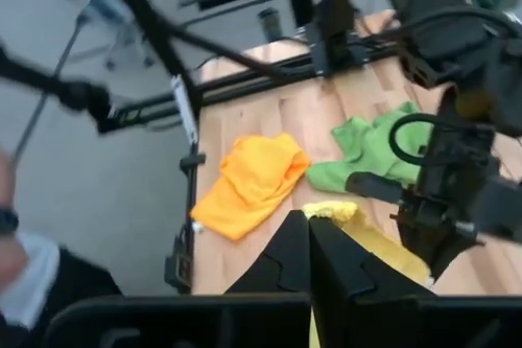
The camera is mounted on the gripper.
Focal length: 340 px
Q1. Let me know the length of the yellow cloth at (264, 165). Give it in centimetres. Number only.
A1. 23.9

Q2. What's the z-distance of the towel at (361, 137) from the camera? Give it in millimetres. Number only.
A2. 645

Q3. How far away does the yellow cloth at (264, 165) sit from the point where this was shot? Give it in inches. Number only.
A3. 25.9

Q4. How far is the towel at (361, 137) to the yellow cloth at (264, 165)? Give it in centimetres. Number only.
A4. 19.4

